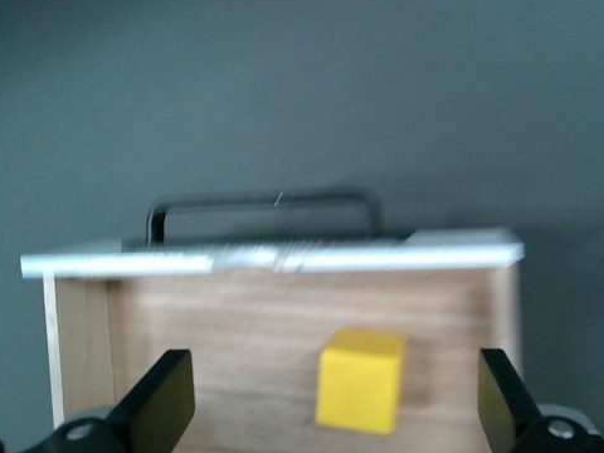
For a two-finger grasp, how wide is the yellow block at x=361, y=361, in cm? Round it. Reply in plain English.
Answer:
The true width of the yellow block at x=361, y=361 is 5 cm.
